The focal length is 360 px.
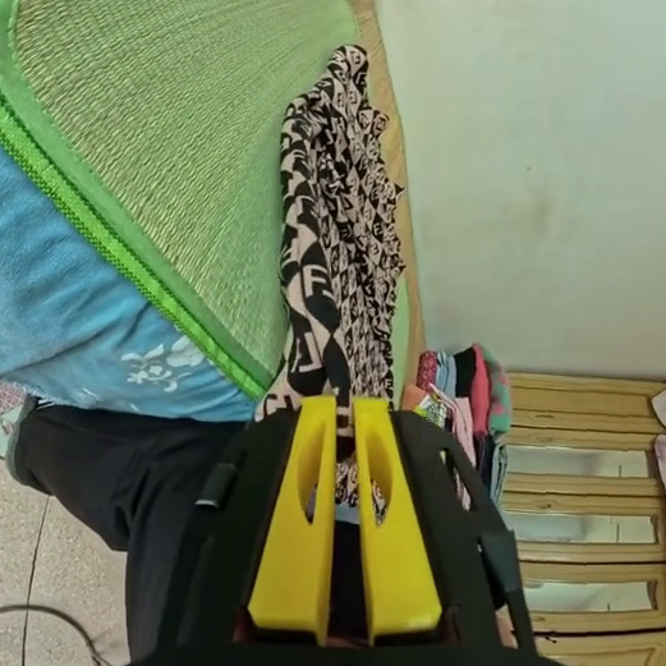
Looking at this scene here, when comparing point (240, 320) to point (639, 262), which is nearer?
point (240, 320)

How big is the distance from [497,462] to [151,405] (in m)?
1.57

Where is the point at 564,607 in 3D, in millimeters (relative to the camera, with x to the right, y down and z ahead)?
(1341, 1490, 1357)

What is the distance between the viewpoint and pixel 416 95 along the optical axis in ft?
3.48

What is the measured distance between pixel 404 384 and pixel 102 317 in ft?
4.17

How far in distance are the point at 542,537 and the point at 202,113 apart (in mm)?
2370

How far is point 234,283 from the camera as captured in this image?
0.30m

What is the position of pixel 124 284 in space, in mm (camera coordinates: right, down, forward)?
(-128, -35, 203)

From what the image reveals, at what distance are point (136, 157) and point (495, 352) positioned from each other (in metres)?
2.29

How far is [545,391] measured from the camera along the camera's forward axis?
2096 millimetres

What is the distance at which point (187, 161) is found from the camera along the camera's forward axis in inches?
9.63

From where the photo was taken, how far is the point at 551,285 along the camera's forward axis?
1.60 metres

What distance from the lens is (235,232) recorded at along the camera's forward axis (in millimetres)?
311

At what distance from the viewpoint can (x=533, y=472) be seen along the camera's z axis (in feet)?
6.20

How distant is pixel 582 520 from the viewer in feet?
5.35

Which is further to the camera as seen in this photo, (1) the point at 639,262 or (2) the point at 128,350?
(1) the point at 639,262

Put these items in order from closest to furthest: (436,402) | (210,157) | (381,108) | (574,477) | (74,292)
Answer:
(74,292), (210,157), (381,108), (436,402), (574,477)

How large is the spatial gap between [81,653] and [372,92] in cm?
161.3

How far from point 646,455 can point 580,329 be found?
985 mm

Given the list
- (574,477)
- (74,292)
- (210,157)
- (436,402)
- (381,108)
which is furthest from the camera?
(574,477)

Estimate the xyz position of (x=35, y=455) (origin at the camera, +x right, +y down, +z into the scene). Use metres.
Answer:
(-0.510, 0.177, 0.459)

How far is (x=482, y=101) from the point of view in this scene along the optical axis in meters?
1.01

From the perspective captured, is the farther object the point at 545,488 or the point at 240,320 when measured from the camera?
the point at 545,488
